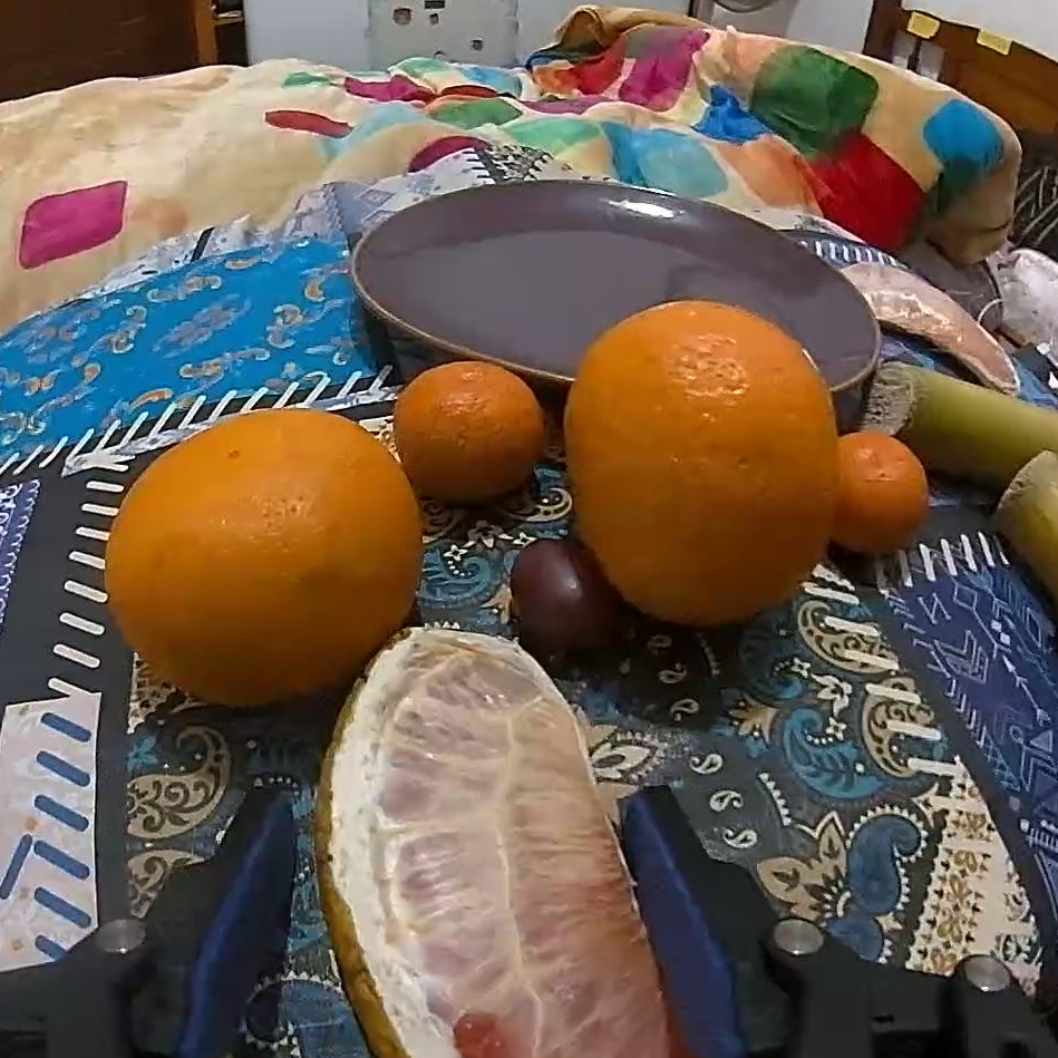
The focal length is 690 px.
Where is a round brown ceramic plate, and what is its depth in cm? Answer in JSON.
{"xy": [517, 274], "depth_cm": 23.5}
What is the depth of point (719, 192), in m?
0.49
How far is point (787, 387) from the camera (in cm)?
10.5
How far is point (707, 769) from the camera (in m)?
0.13
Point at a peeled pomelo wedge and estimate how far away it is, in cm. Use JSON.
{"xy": [500, 969], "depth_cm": 8.9}
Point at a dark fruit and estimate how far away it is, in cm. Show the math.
Pixel: (568, 607)
Edge pixels: (557, 539), (575, 650)
Apparent span = sqrt((575 - 557)^2 + (650 - 539)^2) = 112 px
True span: about 2.3 cm
Depth = focal length * true span / apparent span = 690 * 2.3 / 112 = 14.2 cm
